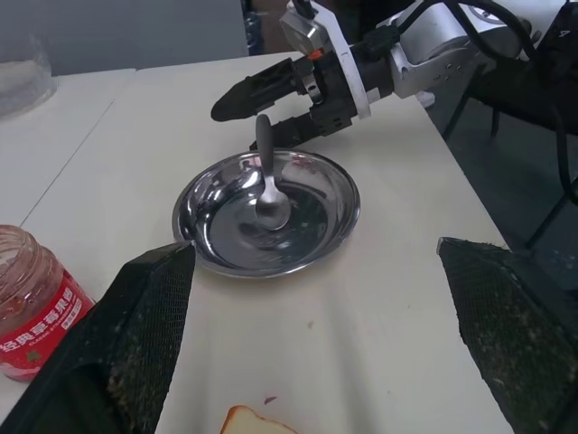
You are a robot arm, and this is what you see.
Q: Which object lies further away from the lens, point (493, 283) or point (321, 93)? Tell me briefly.
A: Point (321, 93) is more distant.
Q: When you look at this picture and think about how far things are from the camera, which would you say is nearer, the spoon at (268, 186) or point (206, 415)? Tell me briefly.
A: Point (206, 415) is closest.
Q: How far into the scene is point (131, 395), counting from the camera? Tell me briefly.
A: 2.4 in, roughly.
Q: how far away is point (369, 275) from the camera in this shot
Tell me briefly.
A: 9.6 in or so.
Q: What's the camera depth reading for point (332, 27)? Tell me briefly.
A: Approximately 10.5 in.
Q: Report the point-to-point distance between point (289, 372) and the spoon at (268, 186). Tell me briefly.
A: Close to 5.5 in.
Q: Guess how far point (289, 372) is from the lens. Tell me briefly.
A: Around 7.9 in.
